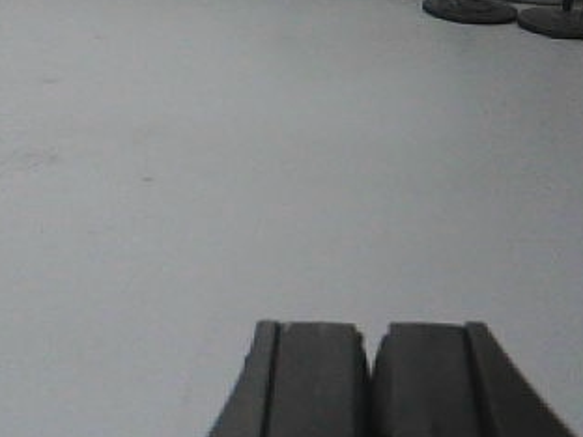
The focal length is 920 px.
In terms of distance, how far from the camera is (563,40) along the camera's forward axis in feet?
11.459

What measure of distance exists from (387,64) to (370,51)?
14.3 centimetres

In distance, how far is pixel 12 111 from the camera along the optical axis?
2.596m

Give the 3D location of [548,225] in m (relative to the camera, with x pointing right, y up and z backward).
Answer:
(0.600, -0.017, -2.136)

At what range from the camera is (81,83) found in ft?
9.222

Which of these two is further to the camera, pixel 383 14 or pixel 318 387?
pixel 383 14

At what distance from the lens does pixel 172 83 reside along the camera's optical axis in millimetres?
2850

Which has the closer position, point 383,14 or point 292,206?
point 292,206

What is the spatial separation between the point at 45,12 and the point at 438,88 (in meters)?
1.500

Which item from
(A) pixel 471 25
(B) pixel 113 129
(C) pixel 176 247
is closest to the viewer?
(C) pixel 176 247

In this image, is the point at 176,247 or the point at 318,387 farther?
the point at 176,247

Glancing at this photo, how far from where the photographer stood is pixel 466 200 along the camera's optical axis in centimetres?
222.4

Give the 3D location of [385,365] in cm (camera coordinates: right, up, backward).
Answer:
(1.3, -2.0, -12.8)

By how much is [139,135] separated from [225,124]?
0.803 ft

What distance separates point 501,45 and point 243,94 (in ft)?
3.747

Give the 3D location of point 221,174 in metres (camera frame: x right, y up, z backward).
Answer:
(-0.174, 0.110, -2.298)

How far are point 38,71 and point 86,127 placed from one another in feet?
1.541

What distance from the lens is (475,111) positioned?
2772 mm

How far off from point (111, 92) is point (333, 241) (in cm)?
105.4

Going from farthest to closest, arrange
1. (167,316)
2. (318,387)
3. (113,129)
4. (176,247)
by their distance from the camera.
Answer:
(113,129) > (176,247) > (167,316) > (318,387)

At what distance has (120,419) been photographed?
1507 mm

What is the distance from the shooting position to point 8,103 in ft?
8.644

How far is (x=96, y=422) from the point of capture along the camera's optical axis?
1497 mm
